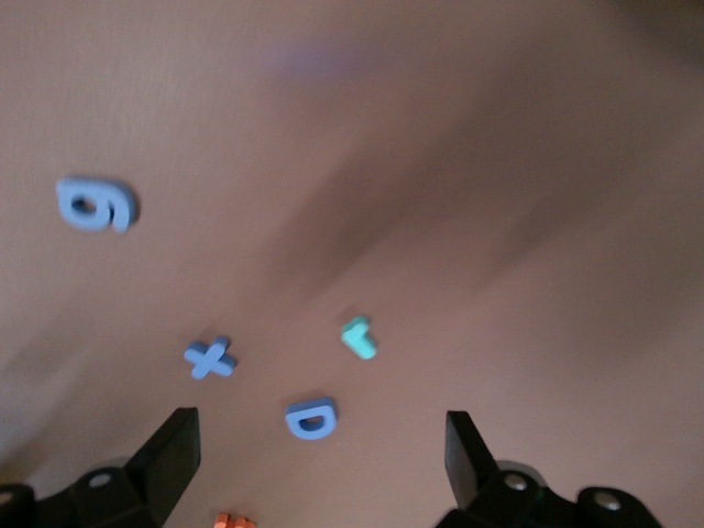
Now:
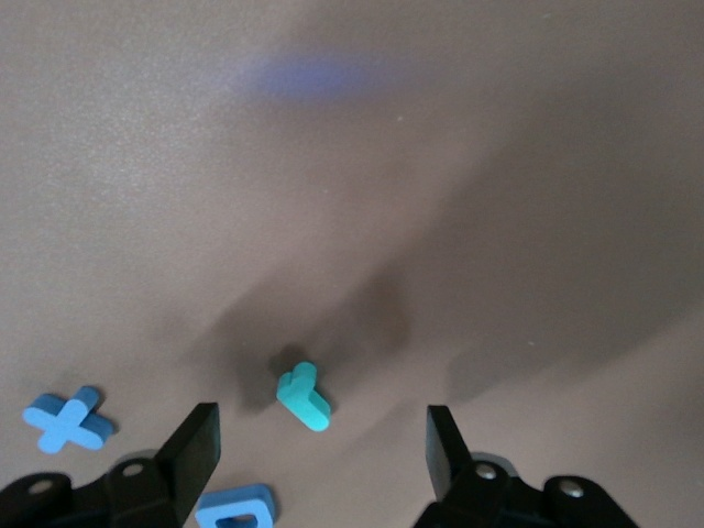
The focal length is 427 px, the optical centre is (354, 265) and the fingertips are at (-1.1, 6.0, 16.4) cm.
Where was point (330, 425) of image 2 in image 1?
[377, 353]
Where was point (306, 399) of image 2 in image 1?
[359, 339]
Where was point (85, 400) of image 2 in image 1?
[222, 344]
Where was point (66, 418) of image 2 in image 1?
[210, 355]
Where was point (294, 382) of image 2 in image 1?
[352, 328]
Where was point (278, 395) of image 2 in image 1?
[342, 337]
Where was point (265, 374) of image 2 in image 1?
[333, 324]
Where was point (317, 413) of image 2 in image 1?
[367, 347]
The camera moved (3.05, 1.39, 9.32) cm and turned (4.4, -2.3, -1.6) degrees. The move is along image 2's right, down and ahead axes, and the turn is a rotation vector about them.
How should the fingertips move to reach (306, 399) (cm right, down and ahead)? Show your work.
Same point in image 1: (359, 339)
Lens distortion: small
With the camera's turn undone = (359, 339) rotated by (-4.4, 2.3, 1.6) degrees = (374, 374)
Disparity in x = 374 − 306 = 68 px
Pixels from centre = 374 − 354 = 20 px
Depth = (focal length × move right − pixels from centre × move ahead) ÷ disparity = (427 × 3.05 − 20 × 9.32) ÷ 68 = (1302.35 − 186.4) ÷ 68 = 1115.95 ÷ 68 = 16.4 cm
Right of the camera = (x − centre x) × depth ÷ focal length = (306 − 354) × 16.4 ÷ 427 = -1.8 cm
Down from the camera = (y − centre y) × depth ÷ focal length = (399 − 265) × 16.4 ÷ 427 = 5.1 cm
From the fingertips = (right, down, depth) − fingertips = (-1.8, 5.1, 16.4) − (-1.1, 6.0, 16.4) = (-0.7, -0.9, 0.0) cm
Between the fingers? yes
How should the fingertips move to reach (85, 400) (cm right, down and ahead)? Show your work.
Same point in image 1: (222, 344)
Lens distortion: small
With the camera's turn undone = (222, 344) rotated by (-4.4, 2.3, 1.6) degrees = (236, 374)
Disparity in x = 236 − 85 = 151 px
Pixels from centre = 236 − 354 = -118 px
Depth = (focal length × move right − pixels from centre × move ahead) ÷ disparity = (427 × 3.05 − (-118) × 9.32) ÷ 151 = (1302.35 − (-1099.76)) ÷ 151 = 2402.11 ÷ 151 = 15.9 cm
Right of the camera ≈ -10.2 cm
Down from the camera ≈ 5.1 cm
From the fingertips = (right, down, depth) − fingertips = (-10.2, 5.1, 15.9) − (-1.1, 6.0, 16.4) = (-9.1, -0.9, -0.5) cm
Between the fingers? no
